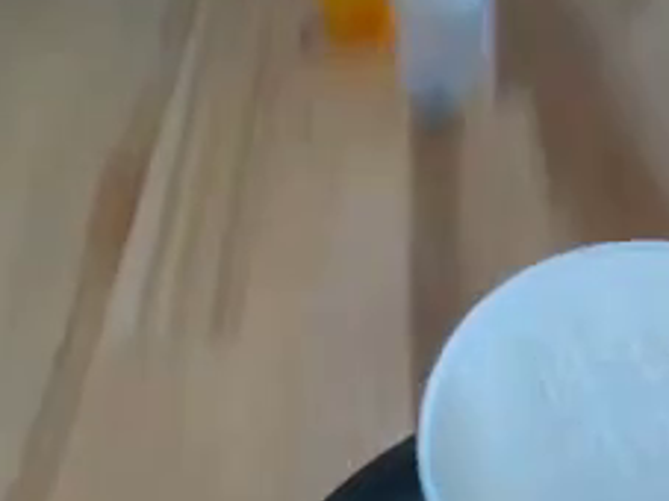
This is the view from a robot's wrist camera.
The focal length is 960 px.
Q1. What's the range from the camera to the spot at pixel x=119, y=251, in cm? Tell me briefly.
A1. In camera coordinates, the spot at pixel x=119, y=251 has a depth of 31.5 cm.

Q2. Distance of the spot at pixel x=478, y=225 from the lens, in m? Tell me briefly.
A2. The estimated depth of the spot at pixel x=478, y=225 from the camera is 0.300 m.

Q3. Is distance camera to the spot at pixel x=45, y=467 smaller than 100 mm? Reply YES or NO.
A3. NO

